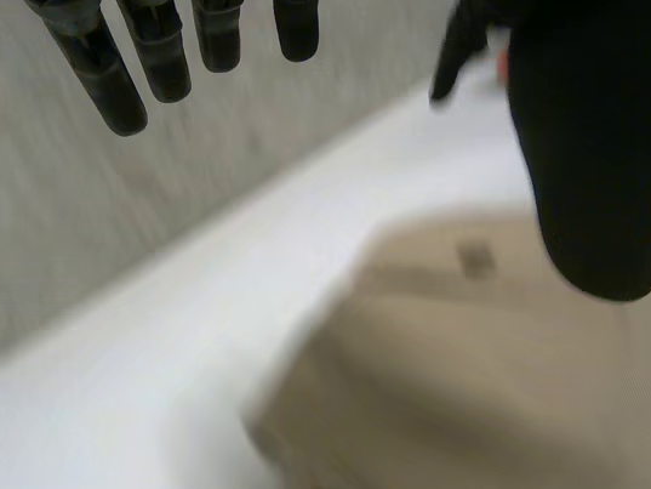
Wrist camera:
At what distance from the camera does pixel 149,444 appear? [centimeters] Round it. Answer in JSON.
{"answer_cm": 33}
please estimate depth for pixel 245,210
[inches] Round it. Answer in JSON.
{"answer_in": 28}
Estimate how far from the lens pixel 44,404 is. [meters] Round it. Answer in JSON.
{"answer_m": 0.44}
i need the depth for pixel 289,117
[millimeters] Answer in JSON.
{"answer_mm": 772}
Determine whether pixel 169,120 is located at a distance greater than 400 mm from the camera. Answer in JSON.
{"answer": true}
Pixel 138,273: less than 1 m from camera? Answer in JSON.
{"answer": true}
